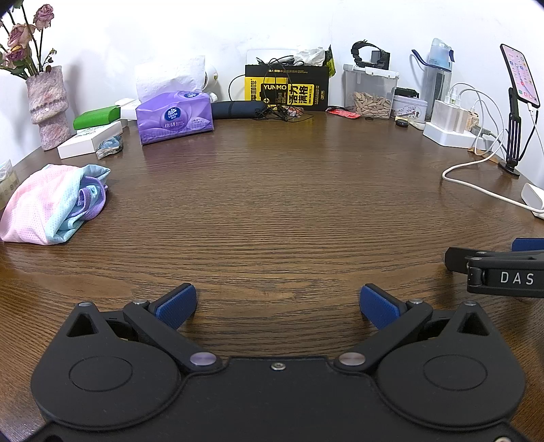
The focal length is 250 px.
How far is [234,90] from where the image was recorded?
560 mm

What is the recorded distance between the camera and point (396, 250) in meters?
0.185

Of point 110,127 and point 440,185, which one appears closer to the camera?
point 440,185

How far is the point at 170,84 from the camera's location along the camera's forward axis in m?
0.356

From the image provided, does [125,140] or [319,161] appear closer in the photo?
[319,161]

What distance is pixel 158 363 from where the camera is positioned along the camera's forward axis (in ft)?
0.175

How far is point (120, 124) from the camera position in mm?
450

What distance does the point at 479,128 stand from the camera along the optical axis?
0.417 m

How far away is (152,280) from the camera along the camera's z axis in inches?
6.19

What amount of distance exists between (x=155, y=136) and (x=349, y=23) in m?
0.523

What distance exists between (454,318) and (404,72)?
2.302 feet

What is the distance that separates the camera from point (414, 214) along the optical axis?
0.224 meters

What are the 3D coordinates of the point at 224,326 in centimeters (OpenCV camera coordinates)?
(-3.1, 5.7, 13.4)

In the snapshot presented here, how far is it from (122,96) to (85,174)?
49.8 cm

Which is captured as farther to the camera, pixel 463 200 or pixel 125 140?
pixel 125 140

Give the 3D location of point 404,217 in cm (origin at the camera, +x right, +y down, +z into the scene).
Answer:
(11.9, -0.8, 22.0)

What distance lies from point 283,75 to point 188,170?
338mm

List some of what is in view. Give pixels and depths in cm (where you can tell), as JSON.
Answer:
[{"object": "bottle", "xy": [438, 78], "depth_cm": 49.0}, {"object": "clear container", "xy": [370, 90]}, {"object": "vase", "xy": [47, 108]}, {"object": "black-yellow box", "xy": [287, 88], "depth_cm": 50.2}, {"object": "purple tissue pack", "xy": [175, 117], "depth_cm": 36.7}]
